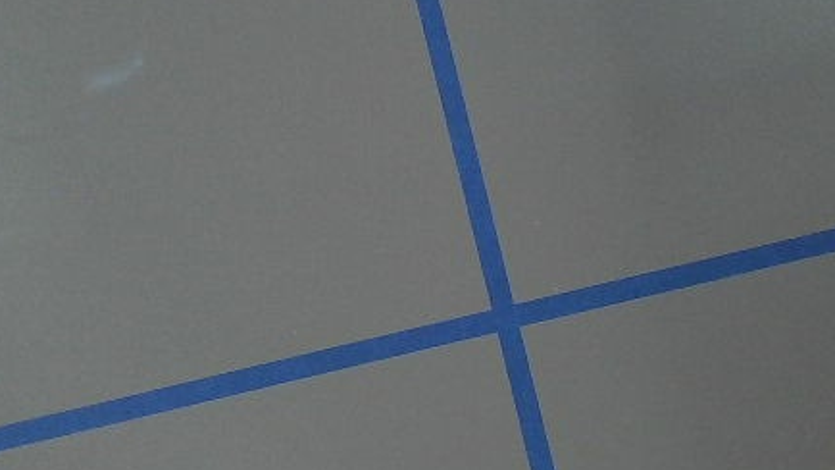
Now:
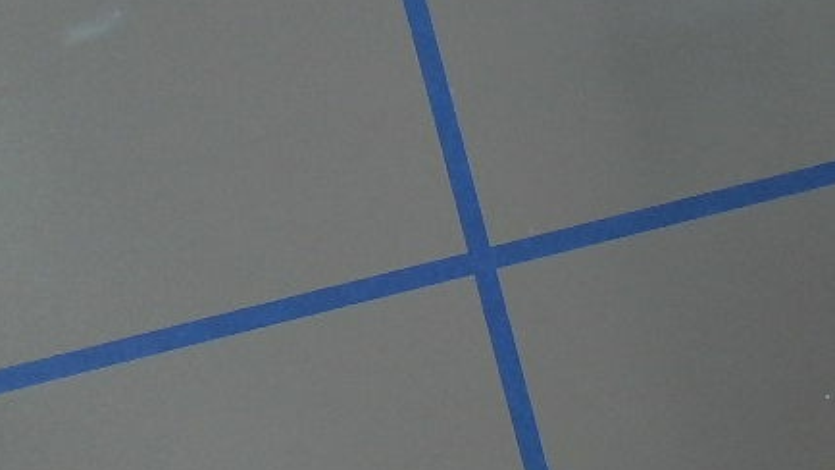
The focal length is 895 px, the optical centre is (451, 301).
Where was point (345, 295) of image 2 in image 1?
[367, 351]
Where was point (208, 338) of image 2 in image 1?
[229, 393]
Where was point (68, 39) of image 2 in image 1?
[89, 87]
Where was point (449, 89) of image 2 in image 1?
[474, 144]
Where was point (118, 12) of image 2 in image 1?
[140, 60]
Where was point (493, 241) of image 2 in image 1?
[517, 299]
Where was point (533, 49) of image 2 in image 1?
[560, 104]
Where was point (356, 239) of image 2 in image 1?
[379, 295]
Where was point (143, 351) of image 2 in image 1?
[163, 405]
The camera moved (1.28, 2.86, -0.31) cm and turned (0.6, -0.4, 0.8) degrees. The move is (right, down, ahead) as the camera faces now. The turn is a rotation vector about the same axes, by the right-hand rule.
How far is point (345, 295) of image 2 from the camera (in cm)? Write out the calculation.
Match in image 1: (367, 351)
Lens distortion: small
Without the rotation = (367, 351) rotated by (-0.6, 0.4, -0.8) degrees = (374, 361)
Disparity in y = 361 - 295 = 66 px
Pixels from centre = 361 - 301 = 60 px
Depth = (focal length * move down - pixels from centre * move ahead) / disparity = (895 * 2.86 - 60 * (-0.31)) / 66 = (2559.7 - (-18.6)) / 66 = 2578.3 / 66 = 39.1 cm
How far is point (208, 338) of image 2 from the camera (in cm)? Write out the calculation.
Match in image 1: (229, 393)
Lens distortion: small
Without the rotation = (229, 393) rotated by (-0.6, 0.4, -0.8) degrees = (237, 405)
Disparity in y = 405 - 338 = 67 px
Pixels from centre = 405 - 301 = 104 px
Depth = (focal length * move down - pixels from centre * move ahead) / disparity = (895 * 2.86 - 104 * (-0.31)) / 67 = (2559.7 - (-32.24)) / 67 = 2591.94 / 67 = 38.7 cm
